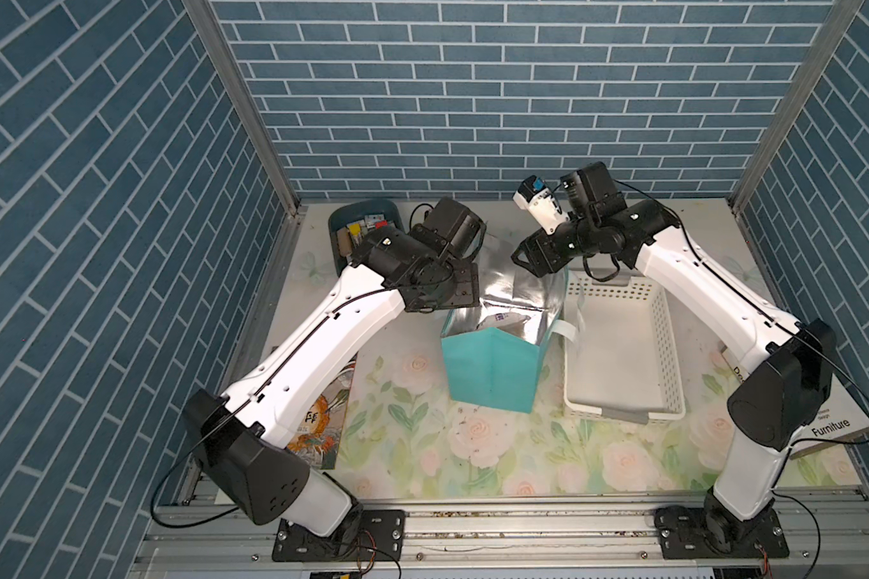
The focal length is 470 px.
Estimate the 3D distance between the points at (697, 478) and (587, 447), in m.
0.191
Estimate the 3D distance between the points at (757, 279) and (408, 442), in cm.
84.6
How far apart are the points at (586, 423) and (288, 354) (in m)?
0.607
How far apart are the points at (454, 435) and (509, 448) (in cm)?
10.1
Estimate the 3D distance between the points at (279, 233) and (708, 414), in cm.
108.6
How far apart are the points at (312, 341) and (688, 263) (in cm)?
41.8
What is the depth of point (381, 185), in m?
1.243
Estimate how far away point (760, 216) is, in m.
1.198
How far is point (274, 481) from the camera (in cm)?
42.5
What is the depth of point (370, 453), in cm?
83.7
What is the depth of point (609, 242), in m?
0.599
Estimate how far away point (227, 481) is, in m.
0.443
